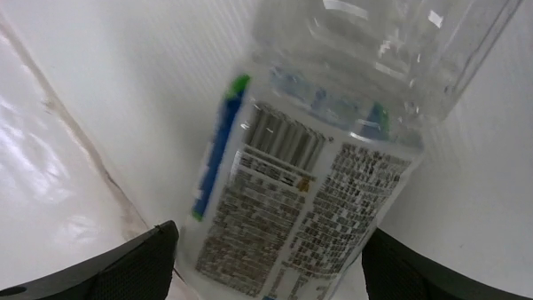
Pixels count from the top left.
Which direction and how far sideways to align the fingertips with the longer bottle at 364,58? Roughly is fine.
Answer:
4 cm to the right
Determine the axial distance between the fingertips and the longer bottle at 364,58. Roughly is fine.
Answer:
5 cm
